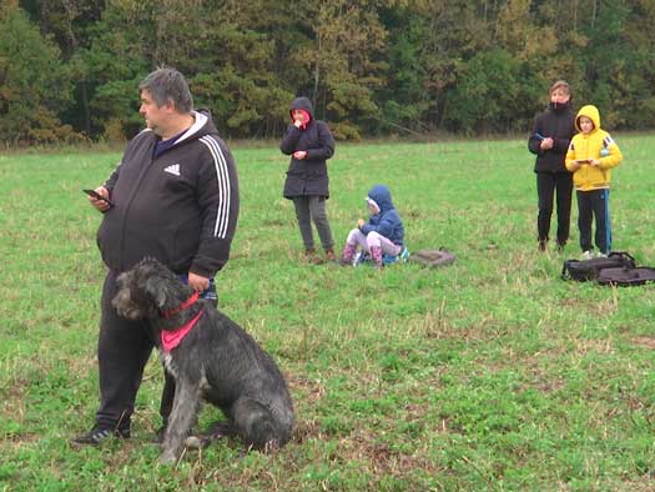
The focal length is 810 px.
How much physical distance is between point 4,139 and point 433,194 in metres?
30.2

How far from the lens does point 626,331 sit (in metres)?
7.52

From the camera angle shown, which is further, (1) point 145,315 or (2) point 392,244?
(2) point 392,244

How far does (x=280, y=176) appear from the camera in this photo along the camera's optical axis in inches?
911

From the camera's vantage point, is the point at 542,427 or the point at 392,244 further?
the point at 392,244

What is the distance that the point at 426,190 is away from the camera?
19.6 meters

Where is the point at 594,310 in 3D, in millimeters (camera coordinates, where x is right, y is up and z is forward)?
(2700, -650, 8248)

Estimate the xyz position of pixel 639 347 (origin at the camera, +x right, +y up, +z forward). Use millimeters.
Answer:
(2681, -874, 7010)

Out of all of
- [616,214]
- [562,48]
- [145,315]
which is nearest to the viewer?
[145,315]

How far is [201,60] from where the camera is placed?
47.8 metres

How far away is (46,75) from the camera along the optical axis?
43153 millimetres

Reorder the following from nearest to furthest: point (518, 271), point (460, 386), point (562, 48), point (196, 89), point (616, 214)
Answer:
point (460, 386)
point (518, 271)
point (616, 214)
point (196, 89)
point (562, 48)

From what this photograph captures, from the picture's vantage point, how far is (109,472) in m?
4.74

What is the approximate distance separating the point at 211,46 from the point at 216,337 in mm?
45054

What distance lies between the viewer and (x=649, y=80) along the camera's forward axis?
62.1 m

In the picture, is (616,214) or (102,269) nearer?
(102,269)

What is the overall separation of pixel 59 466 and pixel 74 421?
0.71m

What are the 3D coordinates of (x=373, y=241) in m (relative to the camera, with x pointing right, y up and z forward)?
(0.60, 0.06, 10.62)

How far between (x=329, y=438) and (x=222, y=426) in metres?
0.69

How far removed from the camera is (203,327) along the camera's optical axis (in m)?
4.90

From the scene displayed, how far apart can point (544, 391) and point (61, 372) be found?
3.75 metres

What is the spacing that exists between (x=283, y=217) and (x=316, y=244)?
2.90 metres

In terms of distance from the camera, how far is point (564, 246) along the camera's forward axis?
11.5 m
